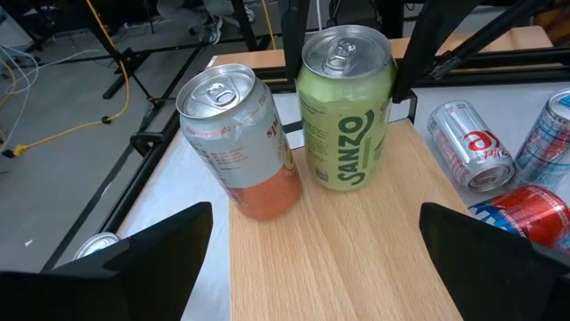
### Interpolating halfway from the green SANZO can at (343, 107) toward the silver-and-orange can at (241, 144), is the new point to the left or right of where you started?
left

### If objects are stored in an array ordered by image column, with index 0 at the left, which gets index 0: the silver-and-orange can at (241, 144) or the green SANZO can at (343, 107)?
the silver-and-orange can

